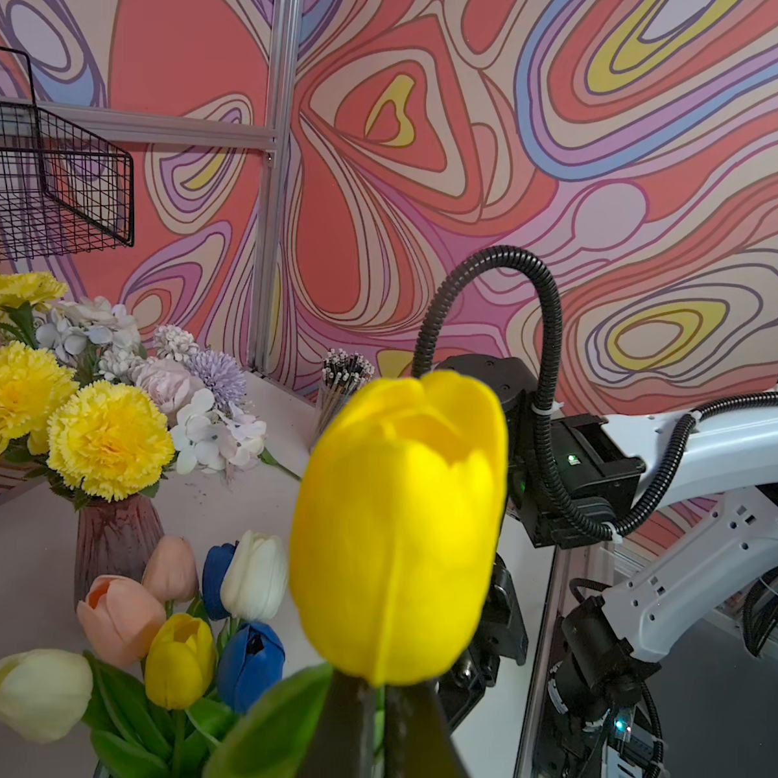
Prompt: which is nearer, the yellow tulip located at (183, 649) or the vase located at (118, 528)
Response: the yellow tulip

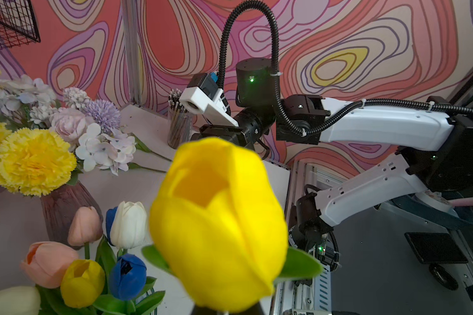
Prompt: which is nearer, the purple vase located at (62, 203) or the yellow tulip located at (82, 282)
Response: the yellow tulip

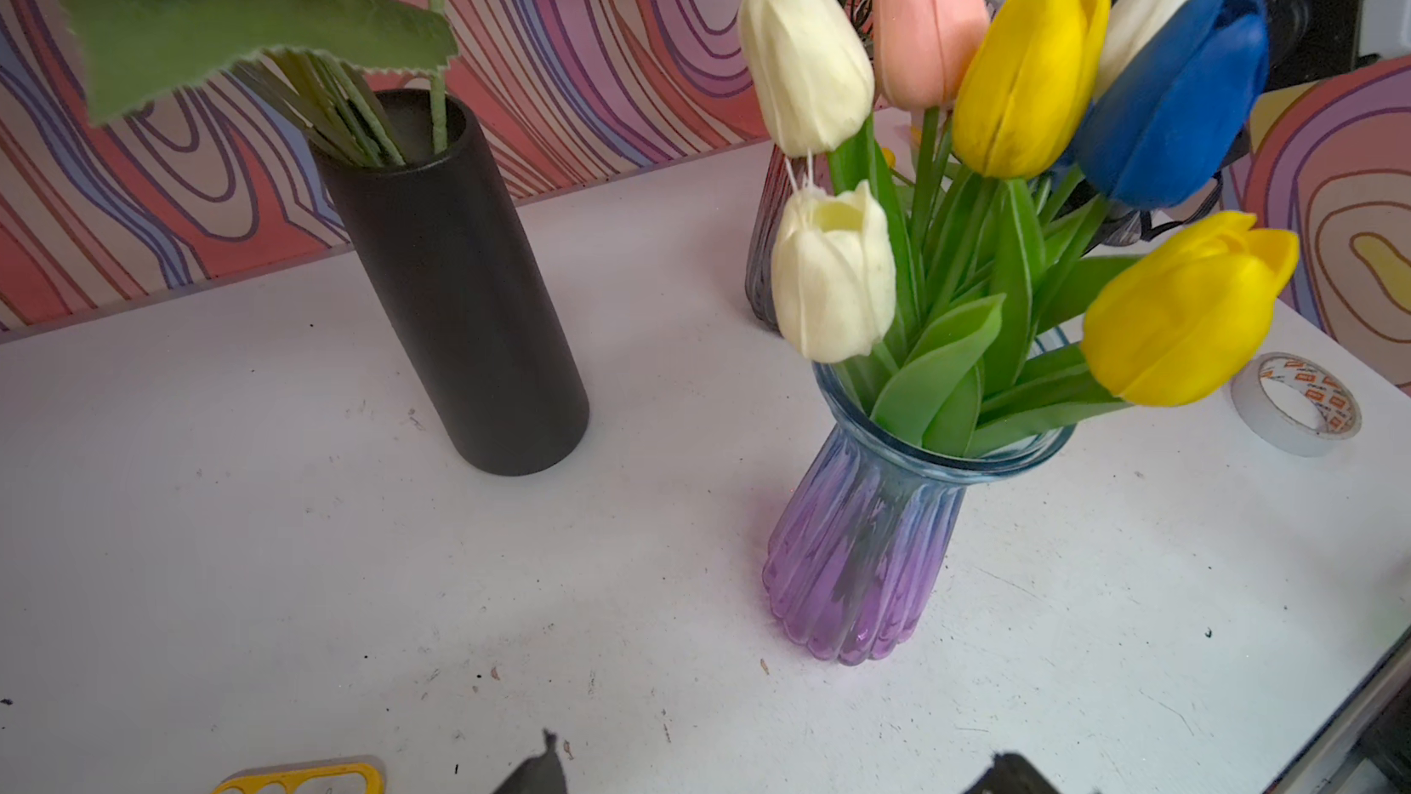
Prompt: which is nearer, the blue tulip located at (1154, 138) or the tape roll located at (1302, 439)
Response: the blue tulip

